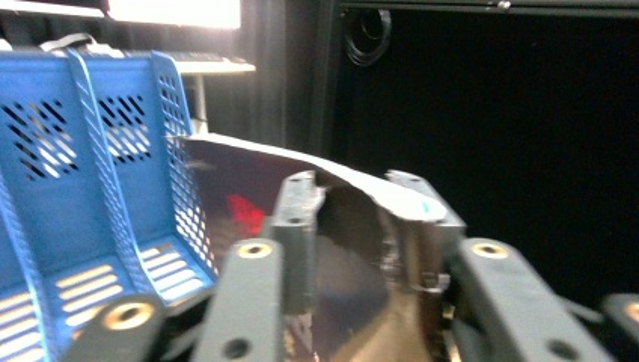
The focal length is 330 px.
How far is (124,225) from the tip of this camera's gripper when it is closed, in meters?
0.32

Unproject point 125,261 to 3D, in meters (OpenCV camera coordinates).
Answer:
(-0.240, 0.101, 0.405)

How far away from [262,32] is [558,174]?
1931mm

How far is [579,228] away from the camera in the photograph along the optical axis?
956 mm

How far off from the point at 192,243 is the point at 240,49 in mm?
2003

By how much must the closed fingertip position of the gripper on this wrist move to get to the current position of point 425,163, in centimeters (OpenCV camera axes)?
(42.5, -7.5, 120.9)

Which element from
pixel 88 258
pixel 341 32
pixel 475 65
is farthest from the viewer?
pixel 341 32

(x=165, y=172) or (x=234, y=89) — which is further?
(x=234, y=89)

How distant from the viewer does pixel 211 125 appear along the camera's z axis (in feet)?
7.41

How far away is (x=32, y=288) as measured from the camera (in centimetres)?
27.9

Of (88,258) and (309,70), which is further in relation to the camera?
(309,70)

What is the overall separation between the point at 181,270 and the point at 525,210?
1.06 m

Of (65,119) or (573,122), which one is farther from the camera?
(573,122)

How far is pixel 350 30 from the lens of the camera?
4.724 ft

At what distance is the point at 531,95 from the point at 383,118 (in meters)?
0.59

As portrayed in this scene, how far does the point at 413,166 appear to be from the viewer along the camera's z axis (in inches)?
53.98

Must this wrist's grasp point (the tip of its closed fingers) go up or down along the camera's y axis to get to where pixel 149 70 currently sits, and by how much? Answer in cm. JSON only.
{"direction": "up", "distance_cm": 14.3}

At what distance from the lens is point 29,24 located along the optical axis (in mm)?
1456

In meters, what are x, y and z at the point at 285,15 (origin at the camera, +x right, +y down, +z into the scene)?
(-0.128, -0.648, 1.280)

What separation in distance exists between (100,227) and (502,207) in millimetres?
1153

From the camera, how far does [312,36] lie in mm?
1388

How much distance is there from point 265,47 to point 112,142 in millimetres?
2065

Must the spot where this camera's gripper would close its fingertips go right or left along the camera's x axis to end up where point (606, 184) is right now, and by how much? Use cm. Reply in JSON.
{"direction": "right", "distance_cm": 77.7}

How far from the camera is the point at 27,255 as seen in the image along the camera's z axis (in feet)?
1.06

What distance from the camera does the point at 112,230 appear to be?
43.3cm

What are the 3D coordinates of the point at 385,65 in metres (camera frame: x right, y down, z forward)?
(0.283, -0.486, 1.377)

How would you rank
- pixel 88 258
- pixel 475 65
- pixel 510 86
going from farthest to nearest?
pixel 475 65, pixel 510 86, pixel 88 258
